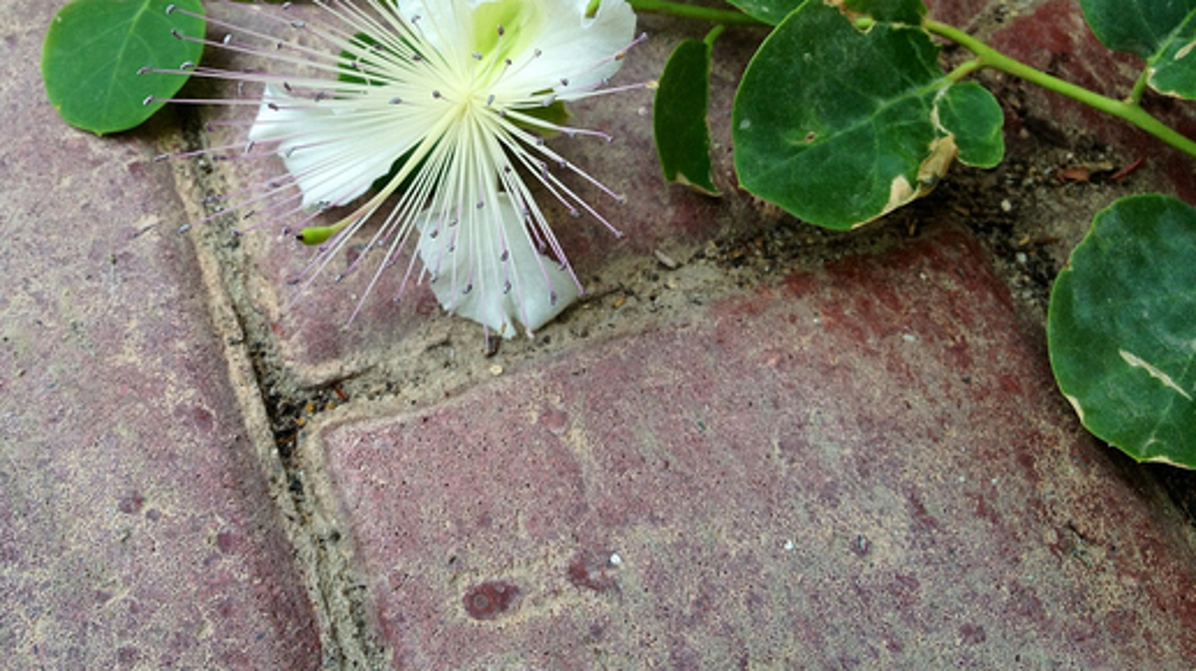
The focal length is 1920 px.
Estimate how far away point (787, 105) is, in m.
0.26
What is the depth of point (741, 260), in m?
0.28
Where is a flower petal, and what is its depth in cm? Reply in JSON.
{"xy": [334, 144], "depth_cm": 27.7}
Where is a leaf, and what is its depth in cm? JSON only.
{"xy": [854, 112], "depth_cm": 26.7}
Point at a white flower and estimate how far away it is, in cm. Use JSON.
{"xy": [440, 119], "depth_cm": 27.6}
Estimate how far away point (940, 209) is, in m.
0.29
